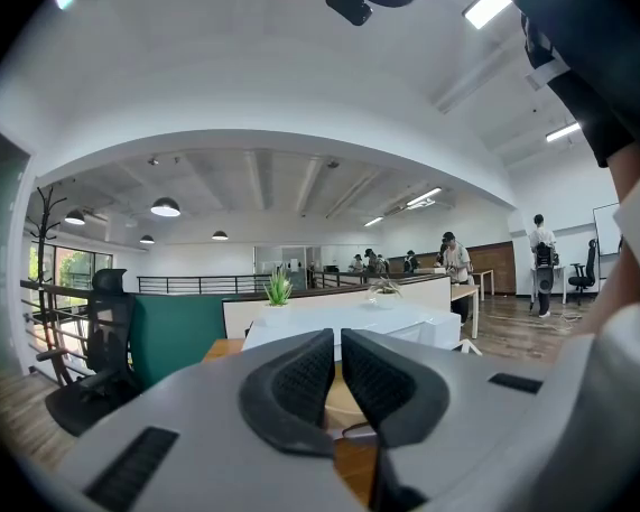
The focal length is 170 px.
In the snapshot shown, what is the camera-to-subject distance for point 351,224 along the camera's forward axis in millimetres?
5650

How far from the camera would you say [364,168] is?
359.0 cm

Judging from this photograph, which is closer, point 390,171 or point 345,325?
point 345,325

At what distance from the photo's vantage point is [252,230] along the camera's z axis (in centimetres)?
536.8

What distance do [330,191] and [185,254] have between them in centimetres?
517.7

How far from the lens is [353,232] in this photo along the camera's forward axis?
562.6cm

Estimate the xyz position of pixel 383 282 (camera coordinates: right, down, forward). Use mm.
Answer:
(173, 75, 439)

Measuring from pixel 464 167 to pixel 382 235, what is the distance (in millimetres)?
4256

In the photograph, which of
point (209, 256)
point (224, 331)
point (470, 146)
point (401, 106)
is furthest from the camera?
point (209, 256)

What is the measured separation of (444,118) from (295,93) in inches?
88.43

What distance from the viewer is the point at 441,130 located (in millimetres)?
1609

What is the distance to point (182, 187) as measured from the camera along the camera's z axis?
3.721m

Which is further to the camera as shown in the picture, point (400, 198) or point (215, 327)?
point (400, 198)

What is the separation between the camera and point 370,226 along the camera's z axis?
573.1 cm

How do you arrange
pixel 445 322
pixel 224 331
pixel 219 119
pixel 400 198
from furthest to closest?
pixel 400 198, pixel 219 119, pixel 224 331, pixel 445 322

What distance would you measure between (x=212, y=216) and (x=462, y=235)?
7710 mm

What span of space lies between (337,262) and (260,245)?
2596mm

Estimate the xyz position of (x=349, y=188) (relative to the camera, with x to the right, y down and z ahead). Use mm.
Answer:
(816, -1922, 4549)

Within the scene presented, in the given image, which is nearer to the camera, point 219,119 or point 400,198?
point 219,119

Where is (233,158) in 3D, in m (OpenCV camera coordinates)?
(-1.854, -2.035, 3.083)

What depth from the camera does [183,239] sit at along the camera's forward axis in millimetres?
4812

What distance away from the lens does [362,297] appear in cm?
101.6

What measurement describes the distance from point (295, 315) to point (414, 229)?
18.887 ft
